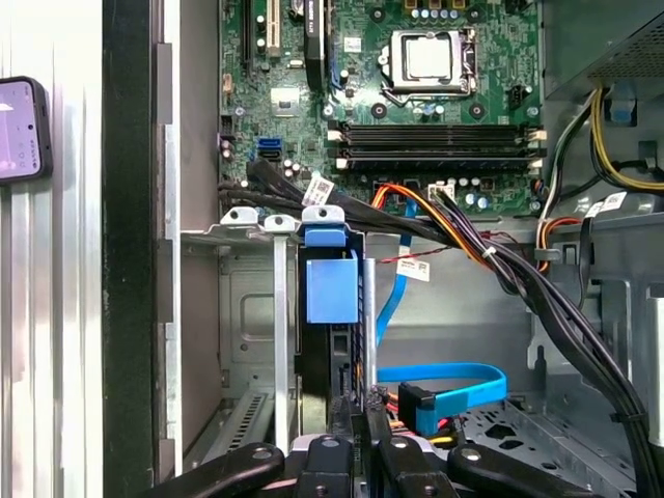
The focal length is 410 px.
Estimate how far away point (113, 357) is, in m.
0.149
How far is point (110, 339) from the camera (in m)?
0.150
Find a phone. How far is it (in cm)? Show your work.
Pixel: (26, 156)
Edges: (26, 77), (26, 180)
Apparent size = 180 − 77 = 103 px
Actual size ≈ 7.8 cm
Distance from the camera = focal length × actual size ÷ apparent size = 410 × 7.8 ÷ 103 = 31.0 cm
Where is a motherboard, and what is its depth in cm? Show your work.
Pixel: (365, 93)
Edges: (220, 108), (540, 108)
Apparent size = 540 − 220 = 320 px
Actual size ≈ 24.2 cm
Distance from the camera = focal length × actual size ÷ apparent size = 410 × 24.2 ÷ 320 = 31.0 cm
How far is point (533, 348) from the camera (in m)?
0.268
